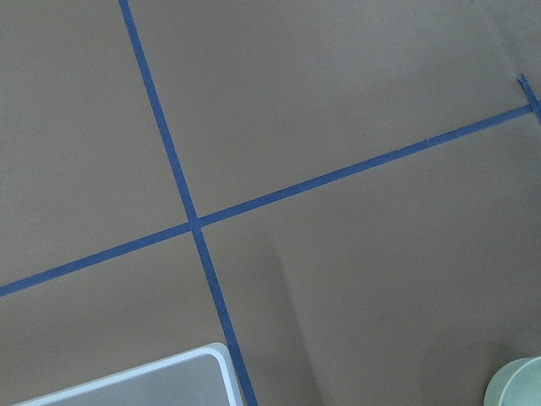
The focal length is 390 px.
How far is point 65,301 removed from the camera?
0.391 metres

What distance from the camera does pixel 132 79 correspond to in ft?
1.436

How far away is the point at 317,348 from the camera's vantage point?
0.386 meters

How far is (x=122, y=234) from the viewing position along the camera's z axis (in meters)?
0.405

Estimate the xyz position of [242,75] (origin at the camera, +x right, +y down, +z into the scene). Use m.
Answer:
(-0.032, -0.145, 0.440)

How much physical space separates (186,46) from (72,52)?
129 millimetres

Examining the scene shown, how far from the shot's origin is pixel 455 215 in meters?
0.413

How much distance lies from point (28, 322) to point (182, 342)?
15.3 centimetres

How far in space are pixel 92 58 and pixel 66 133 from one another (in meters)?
0.091

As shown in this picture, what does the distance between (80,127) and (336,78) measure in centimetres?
28.7

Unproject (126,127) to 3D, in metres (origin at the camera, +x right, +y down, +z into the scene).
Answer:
(-0.157, -0.085, 0.427)

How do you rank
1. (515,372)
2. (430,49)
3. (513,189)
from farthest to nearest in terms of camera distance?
(430,49), (513,189), (515,372)

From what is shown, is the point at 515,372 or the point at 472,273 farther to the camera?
the point at 472,273

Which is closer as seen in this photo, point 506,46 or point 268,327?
point 268,327

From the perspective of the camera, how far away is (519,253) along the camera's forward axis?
0.406 meters

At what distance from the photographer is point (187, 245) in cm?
40.4

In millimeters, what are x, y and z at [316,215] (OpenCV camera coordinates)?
(48, 10, 411)

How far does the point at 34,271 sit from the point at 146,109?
0.666ft

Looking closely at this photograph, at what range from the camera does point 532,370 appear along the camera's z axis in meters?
0.376

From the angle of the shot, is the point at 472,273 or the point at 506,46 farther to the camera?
the point at 506,46

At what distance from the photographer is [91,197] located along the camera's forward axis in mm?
412

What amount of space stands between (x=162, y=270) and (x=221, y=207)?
8.7cm

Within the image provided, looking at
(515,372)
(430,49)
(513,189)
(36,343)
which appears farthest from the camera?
(430,49)
